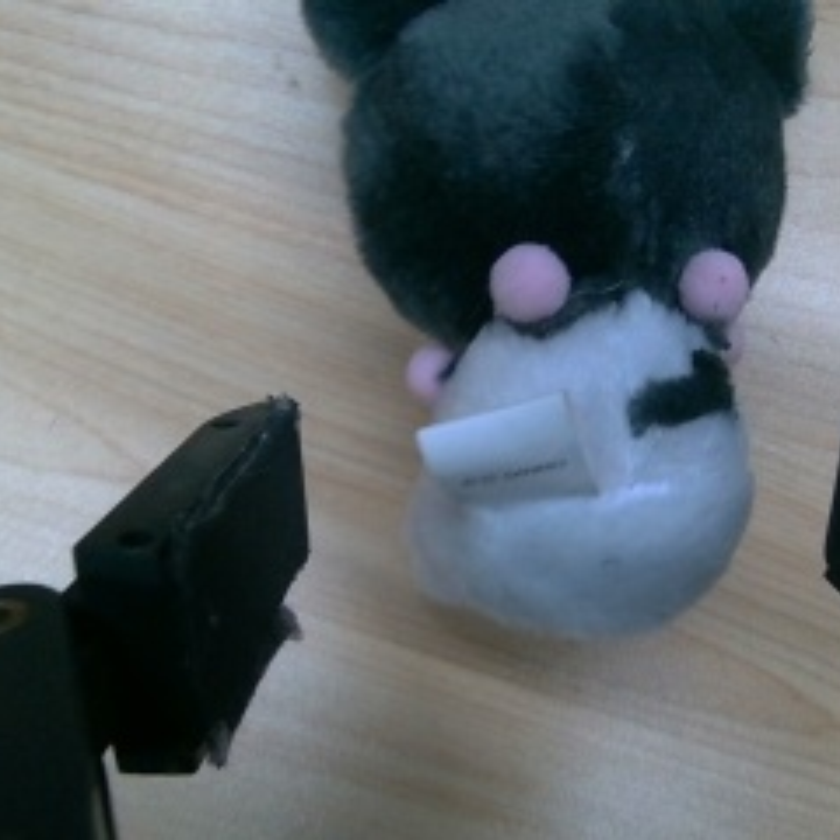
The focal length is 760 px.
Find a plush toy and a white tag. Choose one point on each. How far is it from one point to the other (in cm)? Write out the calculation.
Plush toy: at (565, 152), depth ~ 10.0 cm
White tag: at (505, 456), depth ~ 8.8 cm
Difference across the image ~ 4.0 cm
Depth difference = 10.0 - 8.8 = 1.2 cm
Straight-line distance = sqrt(difference across the image**2 + depth difference**2) = sqrt(4.0**2 + 1.2**2) = 4.2 cm
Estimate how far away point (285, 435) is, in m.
0.09
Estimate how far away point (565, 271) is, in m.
0.10
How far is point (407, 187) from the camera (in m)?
0.10
